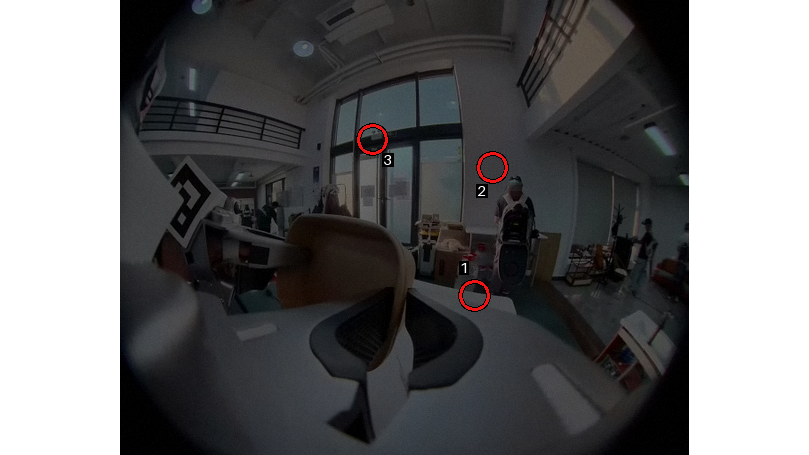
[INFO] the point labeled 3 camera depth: 2.8 m
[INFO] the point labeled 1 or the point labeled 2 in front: the point labeled 1
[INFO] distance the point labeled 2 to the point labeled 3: 2.5 m
